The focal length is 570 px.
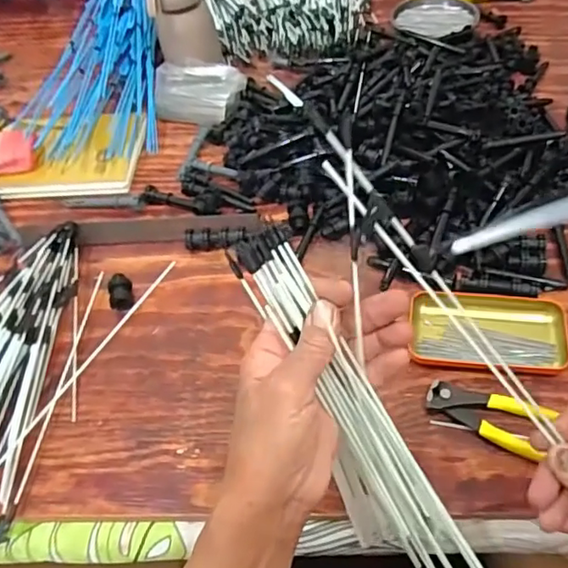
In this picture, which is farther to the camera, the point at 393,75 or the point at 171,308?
the point at 393,75

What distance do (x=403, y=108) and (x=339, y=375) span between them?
1.330 feet

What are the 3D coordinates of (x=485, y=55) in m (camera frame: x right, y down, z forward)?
(0.297, -0.337, 0.803)

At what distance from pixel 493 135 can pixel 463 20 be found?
13.74 inches

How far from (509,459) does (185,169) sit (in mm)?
496

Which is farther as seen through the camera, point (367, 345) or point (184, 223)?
point (184, 223)

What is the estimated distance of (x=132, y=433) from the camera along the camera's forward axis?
1.714 ft

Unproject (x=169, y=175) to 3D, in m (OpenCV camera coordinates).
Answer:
(-0.145, -0.141, 0.752)

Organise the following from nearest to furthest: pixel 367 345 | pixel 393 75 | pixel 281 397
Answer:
pixel 281 397, pixel 367 345, pixel 393 75

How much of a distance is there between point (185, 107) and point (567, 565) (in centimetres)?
71.2

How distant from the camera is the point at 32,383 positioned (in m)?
0.558

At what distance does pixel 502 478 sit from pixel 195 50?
680 millimetres

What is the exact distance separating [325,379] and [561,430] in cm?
15.6

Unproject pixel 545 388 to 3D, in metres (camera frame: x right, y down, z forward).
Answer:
(0.236, 0.095, 0.490)

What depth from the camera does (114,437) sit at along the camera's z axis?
522 millimetres

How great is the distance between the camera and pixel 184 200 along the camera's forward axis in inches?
27.77

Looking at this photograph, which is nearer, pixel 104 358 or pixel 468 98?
pixel 104 358

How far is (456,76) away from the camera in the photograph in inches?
28.57

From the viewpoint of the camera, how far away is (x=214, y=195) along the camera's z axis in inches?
26.65

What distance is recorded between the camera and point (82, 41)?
840 millimetres

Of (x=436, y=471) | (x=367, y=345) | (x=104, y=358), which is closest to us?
(x=367, y=345)

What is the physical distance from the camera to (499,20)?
0.884 m

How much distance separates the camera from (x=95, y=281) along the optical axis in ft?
2.089
